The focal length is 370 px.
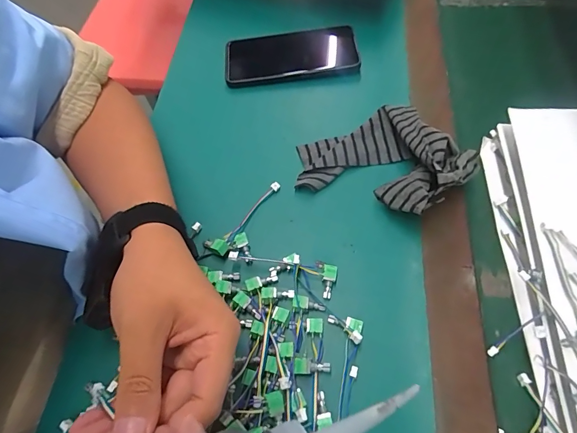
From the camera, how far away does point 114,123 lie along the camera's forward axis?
0.353m

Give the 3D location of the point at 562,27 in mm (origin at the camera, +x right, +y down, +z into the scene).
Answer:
(385, -265, 520)

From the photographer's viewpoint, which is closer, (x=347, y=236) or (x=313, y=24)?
(x=347, y=236)

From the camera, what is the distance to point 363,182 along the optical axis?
1.216ft

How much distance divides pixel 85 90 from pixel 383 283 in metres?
0.323

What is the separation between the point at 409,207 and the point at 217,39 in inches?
13.69

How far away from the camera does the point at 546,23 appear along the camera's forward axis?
0.519 m

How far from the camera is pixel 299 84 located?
1.486 ft

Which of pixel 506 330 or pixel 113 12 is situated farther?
pixel 113 12

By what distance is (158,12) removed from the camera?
89.2 centimetres

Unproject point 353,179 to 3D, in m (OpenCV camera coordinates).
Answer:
(0.066, -0.037, 0.373)

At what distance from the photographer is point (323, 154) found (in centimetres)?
38.9

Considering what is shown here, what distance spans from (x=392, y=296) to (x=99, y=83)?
337mm

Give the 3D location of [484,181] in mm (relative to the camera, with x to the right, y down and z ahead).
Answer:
(203, -37, 383)

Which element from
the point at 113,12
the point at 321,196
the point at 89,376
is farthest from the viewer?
the point at 113,12

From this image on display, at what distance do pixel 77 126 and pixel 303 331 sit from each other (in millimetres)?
277

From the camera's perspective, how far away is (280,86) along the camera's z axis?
17.74 inches

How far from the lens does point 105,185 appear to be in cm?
33.9

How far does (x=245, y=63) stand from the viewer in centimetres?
46.2

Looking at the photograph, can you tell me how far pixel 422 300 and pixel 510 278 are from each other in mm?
91

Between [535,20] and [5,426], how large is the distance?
755 millimetres

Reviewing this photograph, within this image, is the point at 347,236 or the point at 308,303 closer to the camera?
the point at 308,303

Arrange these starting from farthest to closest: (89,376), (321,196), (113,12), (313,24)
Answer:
(113,12), (313,24), (321,196), (89,376)
